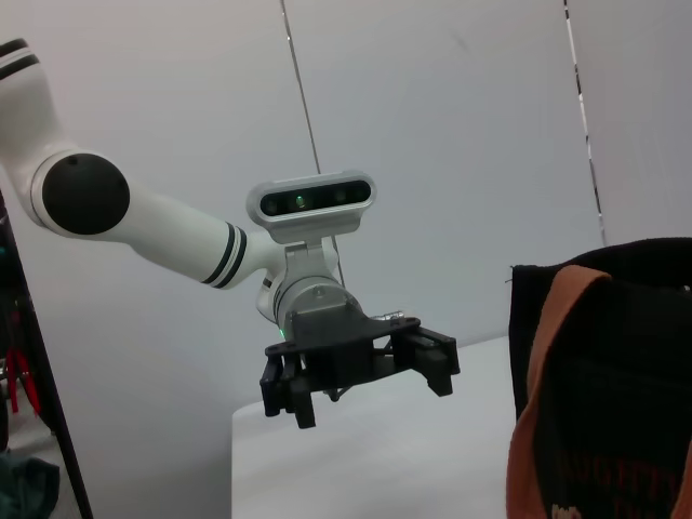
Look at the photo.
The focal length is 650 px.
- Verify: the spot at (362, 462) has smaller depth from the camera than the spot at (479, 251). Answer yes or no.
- yes
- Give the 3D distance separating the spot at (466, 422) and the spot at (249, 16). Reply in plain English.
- My estimate is 22.9 inches.
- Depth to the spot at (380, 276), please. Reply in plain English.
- 36.6 inches.
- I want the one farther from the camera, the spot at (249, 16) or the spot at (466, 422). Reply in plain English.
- The spot at (249, 16), by depth.
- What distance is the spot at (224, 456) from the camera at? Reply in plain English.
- It's 35.5 inches away.
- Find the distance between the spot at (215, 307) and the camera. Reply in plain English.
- It's 34.7 inches away.
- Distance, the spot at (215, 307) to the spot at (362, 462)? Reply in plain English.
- 13.4 inches
